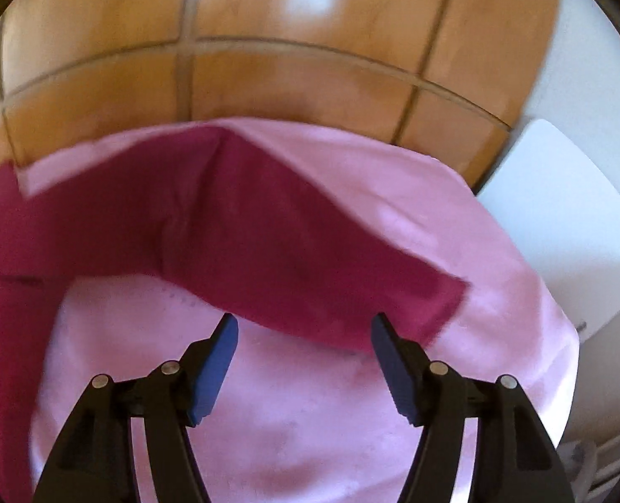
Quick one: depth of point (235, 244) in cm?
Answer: About 21.0 centimeters
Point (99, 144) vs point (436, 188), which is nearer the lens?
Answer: Point (99, 144)
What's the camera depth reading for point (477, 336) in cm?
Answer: About 21.1 centimeters
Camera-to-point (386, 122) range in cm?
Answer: About 39.3 centimeters
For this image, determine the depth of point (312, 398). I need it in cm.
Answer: About 15.1 centimeters
